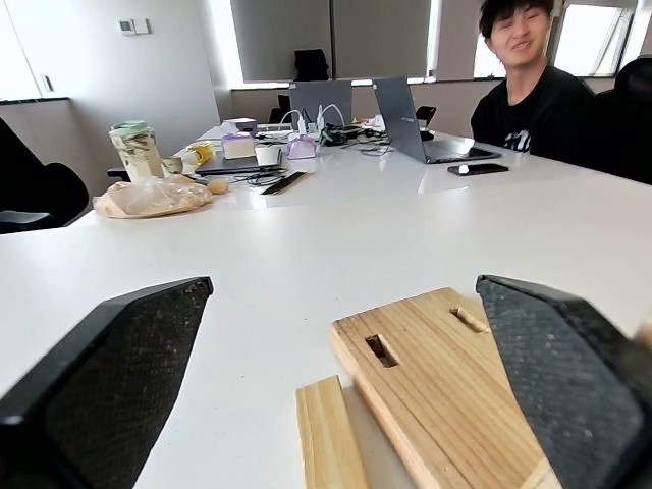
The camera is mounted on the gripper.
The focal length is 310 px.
[INFO] pixel (288, 462) vs the cup located at (133, 152) closest: pixel (288, 462)
[INFO] measured depth of pixel (585, 440): 2.1 inches
[INFO] dist pixel (475, 335) to the cup located at (133, 152): 30.0 inches
